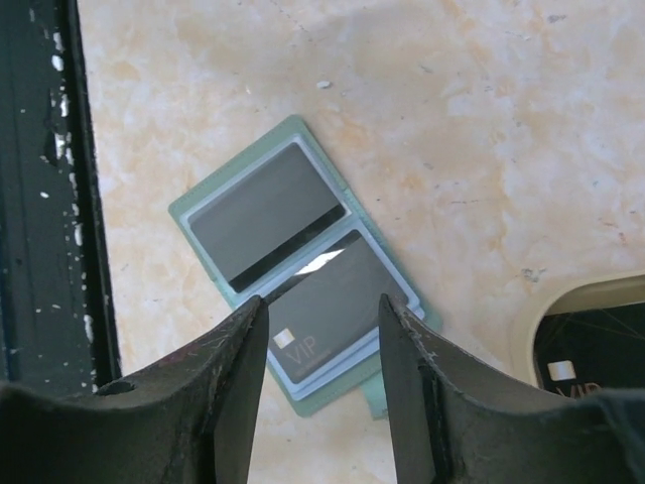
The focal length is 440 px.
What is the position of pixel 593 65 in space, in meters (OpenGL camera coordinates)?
(0.160, 0.104, -0.251)

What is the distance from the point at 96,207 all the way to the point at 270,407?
181 mm

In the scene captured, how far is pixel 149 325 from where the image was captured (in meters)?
0.29

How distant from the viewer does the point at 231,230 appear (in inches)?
10.77

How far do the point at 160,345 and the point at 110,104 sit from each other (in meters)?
0.17

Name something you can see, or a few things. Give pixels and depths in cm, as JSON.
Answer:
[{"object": "black base rail", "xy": [7, 202], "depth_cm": 31.4}]

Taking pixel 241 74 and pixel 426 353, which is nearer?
pixel 426 353

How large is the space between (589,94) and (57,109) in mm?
350

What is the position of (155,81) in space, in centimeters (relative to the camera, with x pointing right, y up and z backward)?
(-11.4, 11.0, -30.1)

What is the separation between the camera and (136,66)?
0.30 m

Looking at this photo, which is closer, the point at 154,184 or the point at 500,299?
the point at 500,299

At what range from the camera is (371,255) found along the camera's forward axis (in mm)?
257

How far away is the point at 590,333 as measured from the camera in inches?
8.46

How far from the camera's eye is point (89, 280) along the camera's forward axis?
0.986 feet

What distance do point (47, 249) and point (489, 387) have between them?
1.046 ft

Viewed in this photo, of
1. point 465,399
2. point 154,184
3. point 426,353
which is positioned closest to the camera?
point 465,399

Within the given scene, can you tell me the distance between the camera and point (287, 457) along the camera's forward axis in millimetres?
268

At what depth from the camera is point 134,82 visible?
0.998 feet
